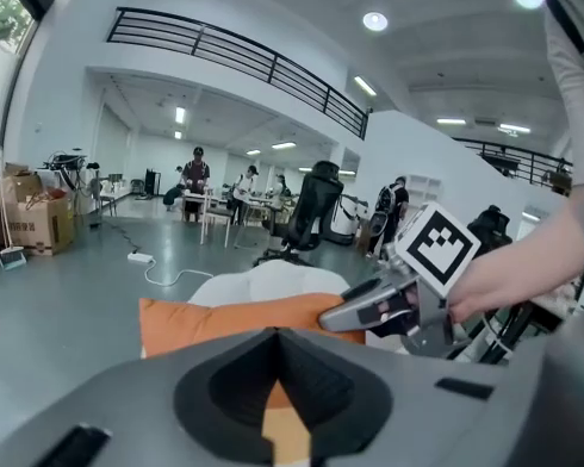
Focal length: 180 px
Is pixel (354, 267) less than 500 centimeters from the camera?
yep

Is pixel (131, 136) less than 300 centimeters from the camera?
nope

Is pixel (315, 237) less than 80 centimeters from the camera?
nope

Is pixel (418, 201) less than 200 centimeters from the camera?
nope

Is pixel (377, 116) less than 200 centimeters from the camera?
nope

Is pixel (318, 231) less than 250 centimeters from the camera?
yep

